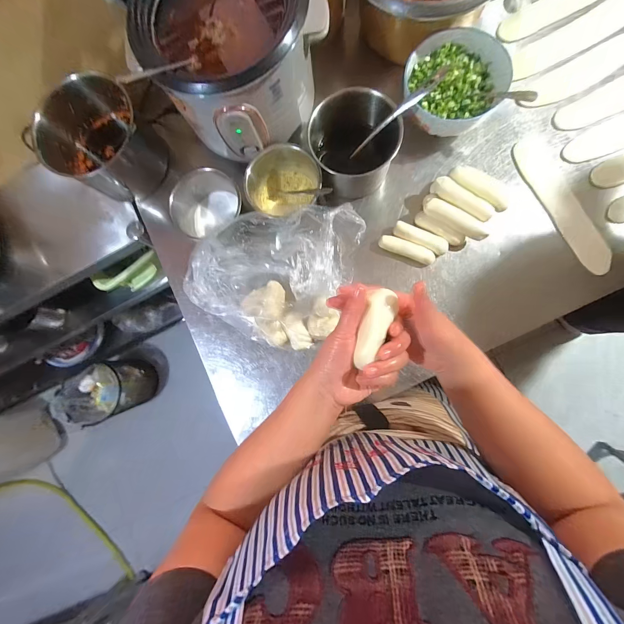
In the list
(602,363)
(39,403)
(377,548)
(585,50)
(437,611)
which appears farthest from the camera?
(39,403)

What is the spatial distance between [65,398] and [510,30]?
1.81 meters

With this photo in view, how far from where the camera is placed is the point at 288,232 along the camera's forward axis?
497mm

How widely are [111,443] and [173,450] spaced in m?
0.30

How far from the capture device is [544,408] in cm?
132.6

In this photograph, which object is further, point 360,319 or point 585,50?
point 585,50

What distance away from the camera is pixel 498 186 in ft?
1.73

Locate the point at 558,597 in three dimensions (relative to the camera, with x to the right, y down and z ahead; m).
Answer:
(0.124, 0.144, 0.147)

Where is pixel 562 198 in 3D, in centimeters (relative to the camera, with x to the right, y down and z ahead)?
(46.3, -20.9, 53.9)

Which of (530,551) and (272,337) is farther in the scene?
(272,337)

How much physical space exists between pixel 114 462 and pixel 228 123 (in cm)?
170.6

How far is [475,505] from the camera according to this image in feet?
0.64

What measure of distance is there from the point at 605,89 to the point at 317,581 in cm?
88.8

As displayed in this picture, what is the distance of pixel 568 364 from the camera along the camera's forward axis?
4.165ft

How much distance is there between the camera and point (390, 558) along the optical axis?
17.9cm

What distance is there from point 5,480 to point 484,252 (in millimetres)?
2188

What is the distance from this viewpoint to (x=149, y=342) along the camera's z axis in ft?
4.66

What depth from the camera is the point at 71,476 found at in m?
1.44

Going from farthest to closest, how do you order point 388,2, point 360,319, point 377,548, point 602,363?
1. point 602,363
2. point 388,2
3. point 360,319
4. point 377,548

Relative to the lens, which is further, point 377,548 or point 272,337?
point 272,337

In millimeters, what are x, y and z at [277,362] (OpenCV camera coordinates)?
(-66, 97, 563)

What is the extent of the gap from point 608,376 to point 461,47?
1.40 meters

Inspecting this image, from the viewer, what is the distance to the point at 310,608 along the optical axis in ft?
0.54
